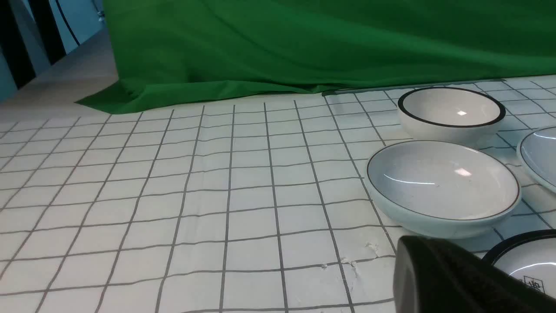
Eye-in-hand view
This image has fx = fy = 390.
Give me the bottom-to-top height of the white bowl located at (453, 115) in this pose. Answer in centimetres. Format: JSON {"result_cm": 5.2}
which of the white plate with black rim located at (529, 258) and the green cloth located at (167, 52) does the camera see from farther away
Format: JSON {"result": "green cloth"}
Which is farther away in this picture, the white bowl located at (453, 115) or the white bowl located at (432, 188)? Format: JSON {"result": "white bowl located at (453, 115)"}
